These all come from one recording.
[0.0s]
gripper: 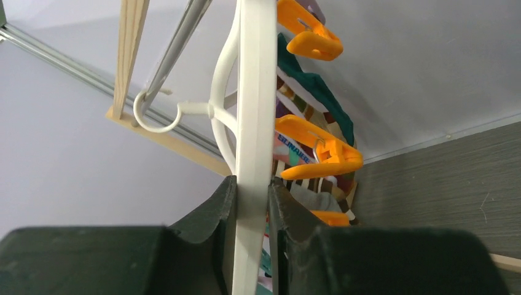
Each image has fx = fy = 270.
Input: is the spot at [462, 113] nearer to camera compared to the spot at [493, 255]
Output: no
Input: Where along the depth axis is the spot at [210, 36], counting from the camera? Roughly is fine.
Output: 560 mm
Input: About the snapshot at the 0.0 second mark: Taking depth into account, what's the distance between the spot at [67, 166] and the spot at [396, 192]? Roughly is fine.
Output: 820 mm
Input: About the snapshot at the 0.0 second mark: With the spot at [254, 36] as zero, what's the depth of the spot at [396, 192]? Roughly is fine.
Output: 506 mm
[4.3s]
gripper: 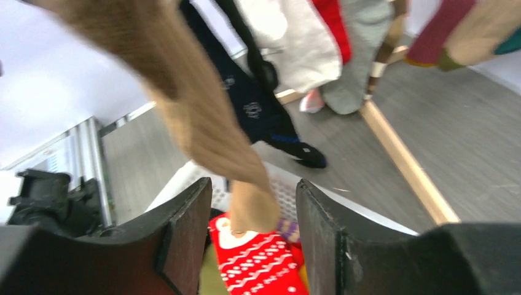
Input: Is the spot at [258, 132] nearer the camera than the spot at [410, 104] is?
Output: yes
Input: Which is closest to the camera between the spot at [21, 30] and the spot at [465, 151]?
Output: the spot at [465, 151]
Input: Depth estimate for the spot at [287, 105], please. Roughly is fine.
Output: 540 mm
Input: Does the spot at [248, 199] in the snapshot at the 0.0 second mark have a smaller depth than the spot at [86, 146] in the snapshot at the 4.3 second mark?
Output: yes
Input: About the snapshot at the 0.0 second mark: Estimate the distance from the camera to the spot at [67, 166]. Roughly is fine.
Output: 679 mm
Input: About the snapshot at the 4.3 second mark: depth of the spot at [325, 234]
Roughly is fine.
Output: 82 mm
